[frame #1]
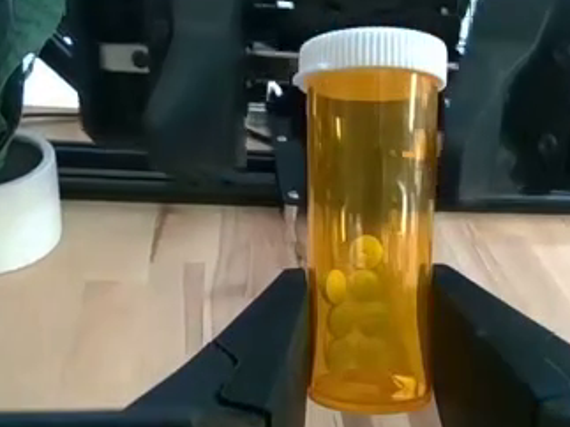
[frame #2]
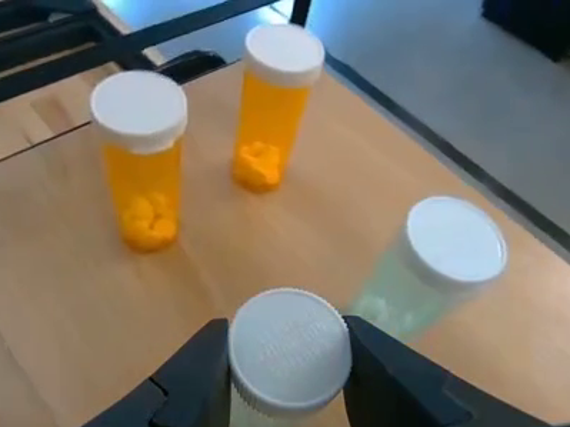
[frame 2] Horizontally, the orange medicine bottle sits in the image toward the left.
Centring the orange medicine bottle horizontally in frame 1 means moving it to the left.
